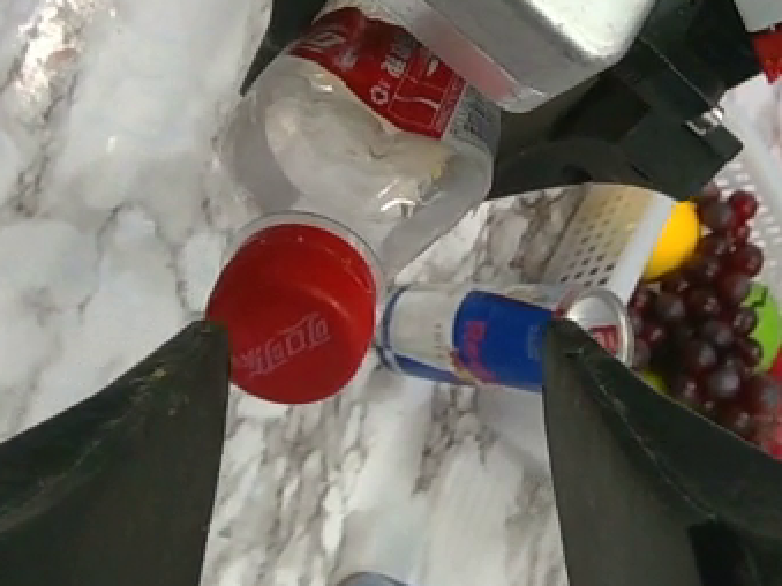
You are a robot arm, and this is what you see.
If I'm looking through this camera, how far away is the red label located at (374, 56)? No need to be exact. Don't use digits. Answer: Twenty-one centimetres.
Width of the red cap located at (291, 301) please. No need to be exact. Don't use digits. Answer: Three centimetres.
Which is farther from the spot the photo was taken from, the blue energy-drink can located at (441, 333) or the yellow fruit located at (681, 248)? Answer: The yellow fruit.
